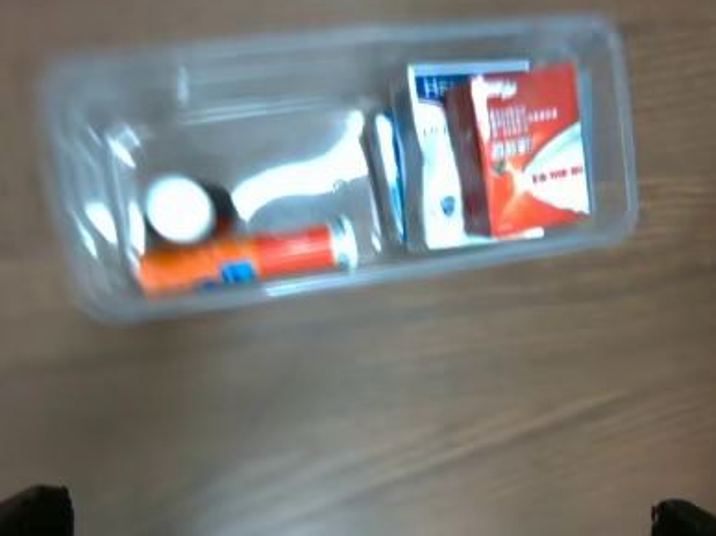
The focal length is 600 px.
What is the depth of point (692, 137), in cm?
46.5
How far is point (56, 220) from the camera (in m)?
0.381
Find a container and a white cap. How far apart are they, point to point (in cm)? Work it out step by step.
Container: pixel (258, 115), depth ≈ 39.9 cm
White cap: pixel (180, 207), depth ≈ 33.1 cm
Difference in the image plane ≈ 8.0 cm
Depth difference = 39.9 − 33.1 = 6.8 cm
Total distance = √(difference in the image plane² + depth difference²) = √(8.0² + 6.8²) = 10.5 cm
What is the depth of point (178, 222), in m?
0.332
